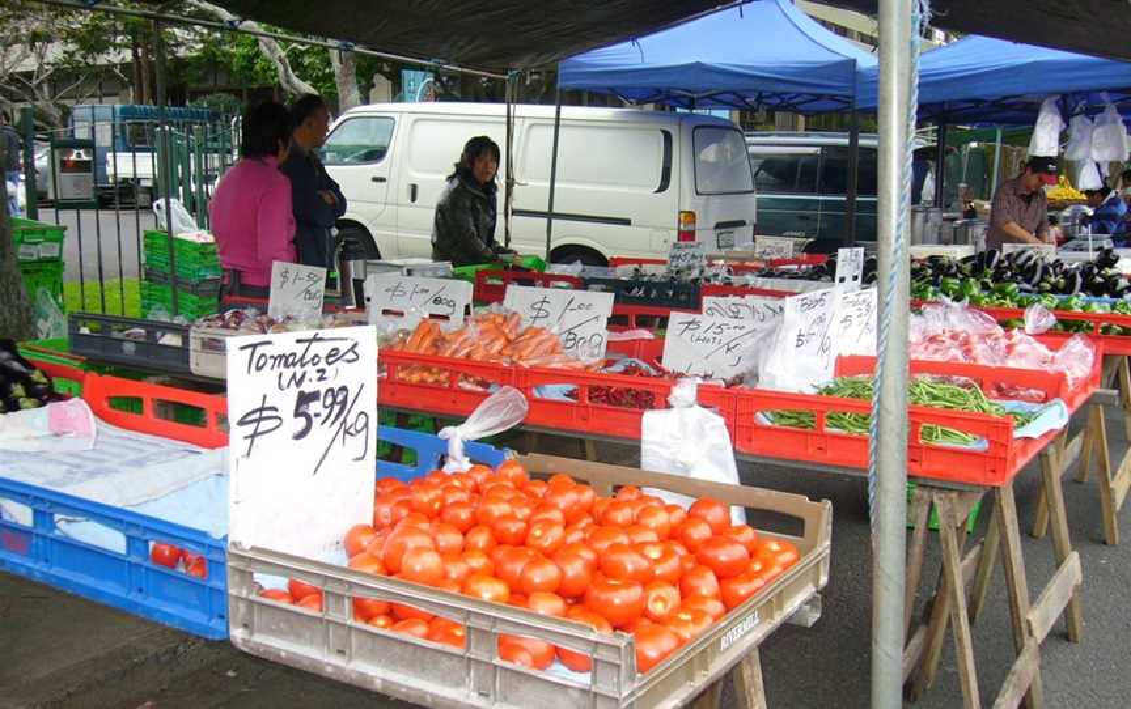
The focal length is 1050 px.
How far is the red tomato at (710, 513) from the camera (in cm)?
248.6
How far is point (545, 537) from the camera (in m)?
2.285
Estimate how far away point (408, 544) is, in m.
2.184
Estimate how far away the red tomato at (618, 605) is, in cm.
202.5
